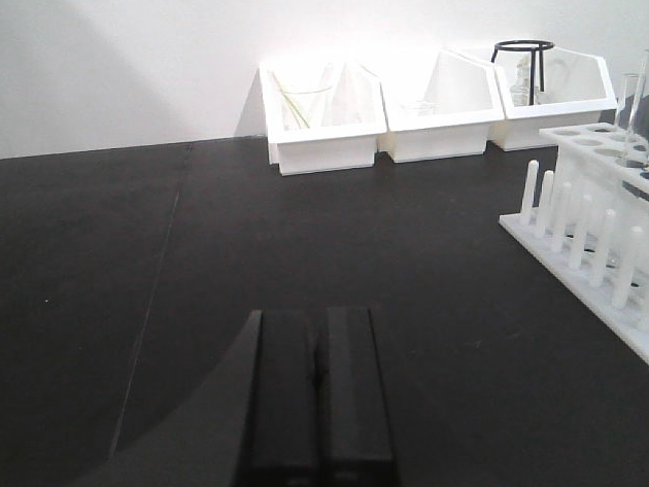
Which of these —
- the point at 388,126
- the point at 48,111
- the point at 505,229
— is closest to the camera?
the point at 505,229

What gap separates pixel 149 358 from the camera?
1.269 feet

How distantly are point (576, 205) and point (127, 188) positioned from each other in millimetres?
542

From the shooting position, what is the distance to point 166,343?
0.401 m

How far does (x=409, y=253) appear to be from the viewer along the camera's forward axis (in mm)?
499

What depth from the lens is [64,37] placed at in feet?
2.490

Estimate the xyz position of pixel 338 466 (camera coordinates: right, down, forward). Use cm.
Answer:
(0.2, 3.1, 7.1)

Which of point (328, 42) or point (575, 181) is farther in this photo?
point (328, 42)

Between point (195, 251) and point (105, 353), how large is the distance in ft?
0.503

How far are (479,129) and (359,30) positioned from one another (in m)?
0.275

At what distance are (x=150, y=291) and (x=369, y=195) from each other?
28.5 cm

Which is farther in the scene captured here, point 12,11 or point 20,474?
point 12,11

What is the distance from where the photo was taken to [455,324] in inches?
15.88

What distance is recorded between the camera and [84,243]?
0.549m

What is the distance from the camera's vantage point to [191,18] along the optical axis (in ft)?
2.532

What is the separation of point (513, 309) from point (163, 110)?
654mm

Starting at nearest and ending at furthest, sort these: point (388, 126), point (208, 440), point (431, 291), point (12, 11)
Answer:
point (208, 440) < point (431, 291) < point (388, 126) < point (12, 11)

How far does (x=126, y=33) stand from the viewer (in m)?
0.770

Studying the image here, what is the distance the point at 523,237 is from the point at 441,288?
118 millimetres

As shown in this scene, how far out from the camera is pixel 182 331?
16.26 inches

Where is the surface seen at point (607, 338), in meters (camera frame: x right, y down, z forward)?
(0.206, 0.069, 0.382)

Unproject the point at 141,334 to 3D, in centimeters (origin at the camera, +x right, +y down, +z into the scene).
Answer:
(-14.8, 7.3, 41.3)

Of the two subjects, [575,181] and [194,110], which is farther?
[194,110]
